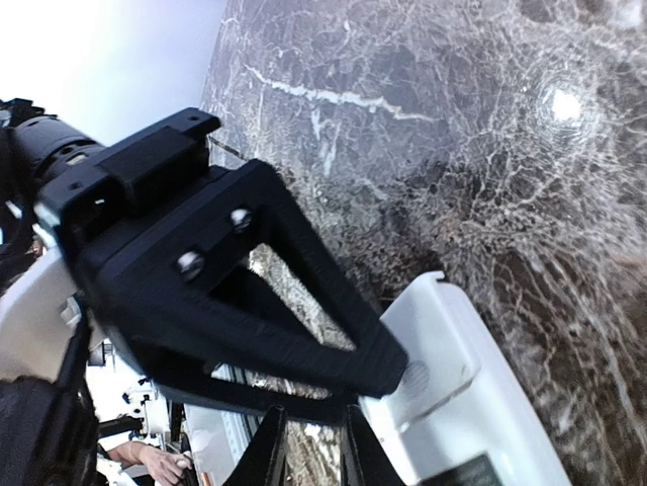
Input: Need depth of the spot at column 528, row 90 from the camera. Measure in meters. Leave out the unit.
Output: 0.076
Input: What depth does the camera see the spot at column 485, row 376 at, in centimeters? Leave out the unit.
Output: 7.3
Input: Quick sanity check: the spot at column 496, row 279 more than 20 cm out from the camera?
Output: No.
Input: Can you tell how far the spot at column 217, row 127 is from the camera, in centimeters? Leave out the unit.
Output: 10.9
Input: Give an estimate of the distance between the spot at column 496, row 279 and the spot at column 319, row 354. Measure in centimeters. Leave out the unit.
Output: 5.3
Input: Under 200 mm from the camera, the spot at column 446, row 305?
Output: Yes.
